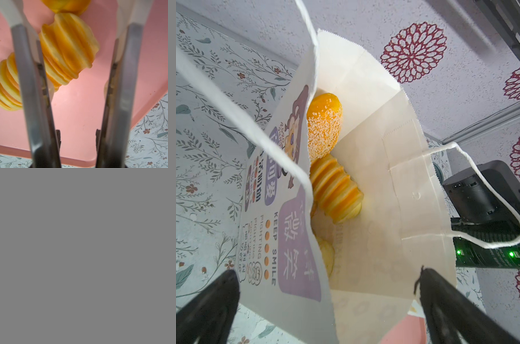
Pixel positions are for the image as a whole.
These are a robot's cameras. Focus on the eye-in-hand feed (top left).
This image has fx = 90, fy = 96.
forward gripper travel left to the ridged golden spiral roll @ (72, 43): 3.5 cm.
